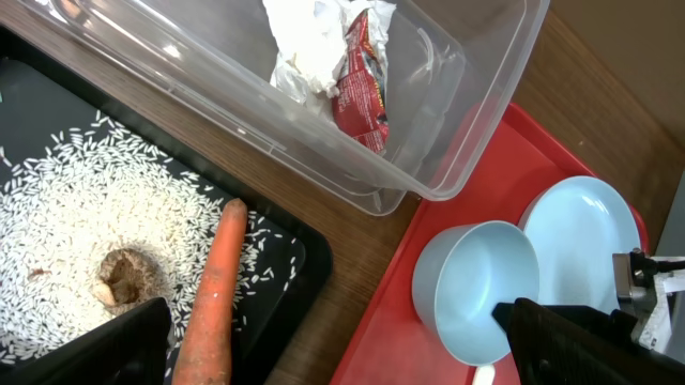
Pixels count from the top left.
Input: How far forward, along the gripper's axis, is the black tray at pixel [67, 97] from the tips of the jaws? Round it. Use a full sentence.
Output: The black tray at pixel [67, 97] lies ahead of the gripper tips, along the gripper axis, by 17 centimetres.
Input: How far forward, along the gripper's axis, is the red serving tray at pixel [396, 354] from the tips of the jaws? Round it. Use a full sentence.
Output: The red serving tray at pixel [396, 354] lies ahead of the gripper tips, along the gripper axis, by 14 centimetres.
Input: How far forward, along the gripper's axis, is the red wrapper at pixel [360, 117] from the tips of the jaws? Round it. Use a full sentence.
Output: The red wrapper at pixel [360, 117] lies ahead of the gripper tips, along the gripper axis, by 18 centimetres.
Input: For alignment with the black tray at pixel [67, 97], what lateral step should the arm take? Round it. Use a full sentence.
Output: To be in line with the black tray at pixel [67, 97], the fingertips should slide 19 centimetres to the left.
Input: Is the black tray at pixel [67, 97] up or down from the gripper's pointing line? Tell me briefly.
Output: Move the gripper up.
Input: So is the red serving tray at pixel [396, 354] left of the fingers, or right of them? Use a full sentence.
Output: With the gripper as reference, the red serving tray at pixel [396, 354] sits to the right.
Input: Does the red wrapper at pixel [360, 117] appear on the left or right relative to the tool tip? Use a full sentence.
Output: In the photo, the red wrapper at pixel [360, 117] is found to the right of the gripper.
